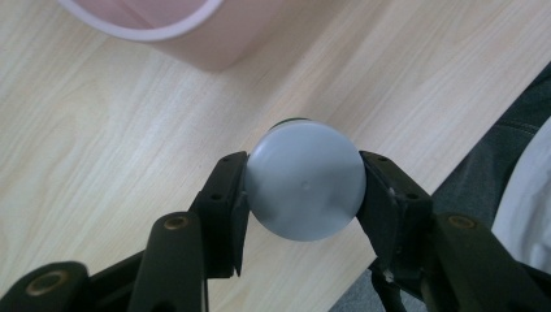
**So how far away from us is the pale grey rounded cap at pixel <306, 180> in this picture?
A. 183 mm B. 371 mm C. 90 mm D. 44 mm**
C

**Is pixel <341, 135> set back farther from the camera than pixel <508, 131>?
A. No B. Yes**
A

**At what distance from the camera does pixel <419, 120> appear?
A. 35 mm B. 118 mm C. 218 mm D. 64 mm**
C

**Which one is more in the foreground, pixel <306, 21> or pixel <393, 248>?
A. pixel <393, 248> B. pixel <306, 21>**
A

